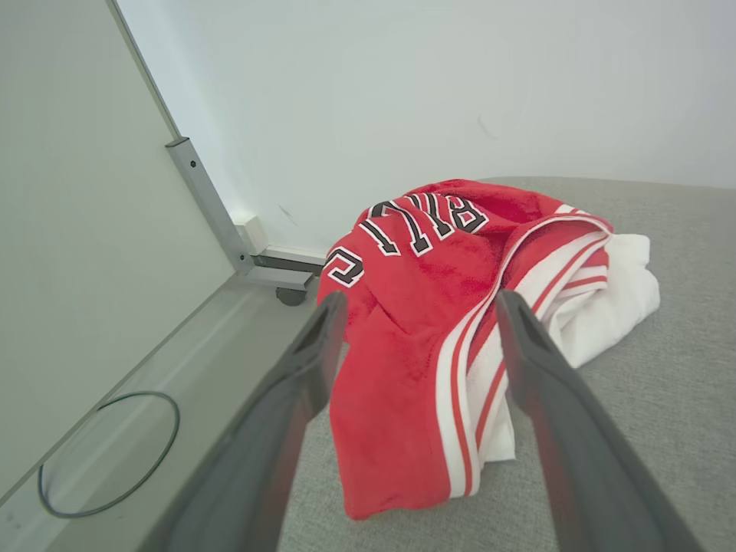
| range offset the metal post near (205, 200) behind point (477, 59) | 30.2 cm |
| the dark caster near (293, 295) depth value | 92.4 cm |
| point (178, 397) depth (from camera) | 80.9 cm |
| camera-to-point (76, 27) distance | 60.7 cm |
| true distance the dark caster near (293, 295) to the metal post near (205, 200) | 27.9 cm |
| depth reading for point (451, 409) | 17.8 cm |
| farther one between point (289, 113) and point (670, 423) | point (289, 113) |
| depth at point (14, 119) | 55.7 cm |
